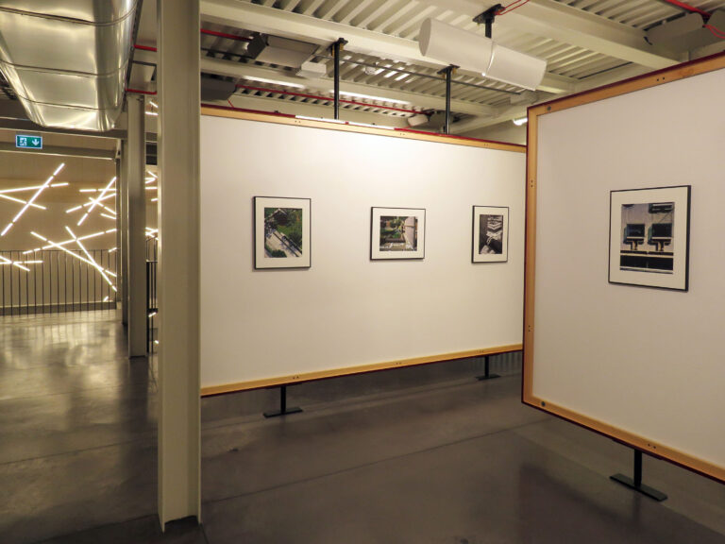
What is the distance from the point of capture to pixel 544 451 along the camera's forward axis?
4.28 m

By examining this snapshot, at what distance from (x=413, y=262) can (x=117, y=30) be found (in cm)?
356

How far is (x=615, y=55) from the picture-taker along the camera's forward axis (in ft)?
18.6

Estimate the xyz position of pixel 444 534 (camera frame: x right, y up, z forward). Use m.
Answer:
(0.50, -1.61, 3.08)

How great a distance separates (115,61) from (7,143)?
8.88 metres

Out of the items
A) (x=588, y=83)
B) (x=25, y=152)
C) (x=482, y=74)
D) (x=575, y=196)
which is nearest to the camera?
(x=575, y=196)

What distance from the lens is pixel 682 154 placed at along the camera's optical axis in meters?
3.10

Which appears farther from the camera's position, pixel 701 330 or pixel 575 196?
pixel 575 196

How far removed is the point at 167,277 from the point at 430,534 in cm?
227

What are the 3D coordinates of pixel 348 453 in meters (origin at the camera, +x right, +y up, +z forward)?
(-0.12, -1.53, 4.21)

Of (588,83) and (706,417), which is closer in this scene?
(706,417)

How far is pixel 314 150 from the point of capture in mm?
5008

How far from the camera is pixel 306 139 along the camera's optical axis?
4949 millimetres

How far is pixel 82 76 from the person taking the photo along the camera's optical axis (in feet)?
14.4

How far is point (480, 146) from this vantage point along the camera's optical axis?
20.0 feet

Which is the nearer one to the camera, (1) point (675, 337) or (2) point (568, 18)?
(1) point (675, 337)

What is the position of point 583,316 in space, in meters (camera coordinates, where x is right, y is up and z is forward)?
(1.66, -0.34, 3.76)

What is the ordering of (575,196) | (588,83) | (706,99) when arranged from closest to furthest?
(706,99), (575,196), (588,83)

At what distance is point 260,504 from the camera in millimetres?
3406

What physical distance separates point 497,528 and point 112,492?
105 inches

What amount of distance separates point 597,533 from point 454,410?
7.34ft

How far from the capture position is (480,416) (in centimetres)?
511

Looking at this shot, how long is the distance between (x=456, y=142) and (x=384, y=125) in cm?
457
